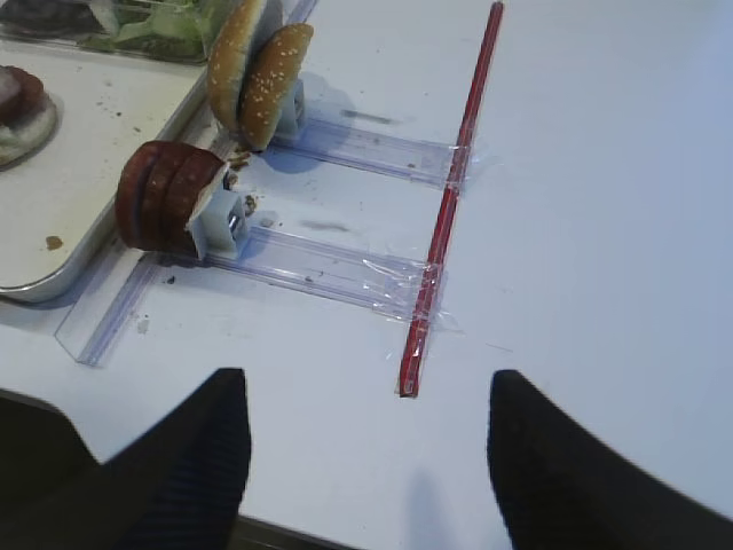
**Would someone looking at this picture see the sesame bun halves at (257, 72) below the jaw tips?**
No.

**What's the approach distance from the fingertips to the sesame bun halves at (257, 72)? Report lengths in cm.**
24.9 centimeters forward.

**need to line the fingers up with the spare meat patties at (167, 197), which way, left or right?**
Left, as far as I can tell.

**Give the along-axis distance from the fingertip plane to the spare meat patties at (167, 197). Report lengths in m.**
Estimated 0.190 meters.

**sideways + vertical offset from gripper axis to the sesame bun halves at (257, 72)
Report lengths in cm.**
Shift 6.5 centimeters left and 5.4 centimeters up.

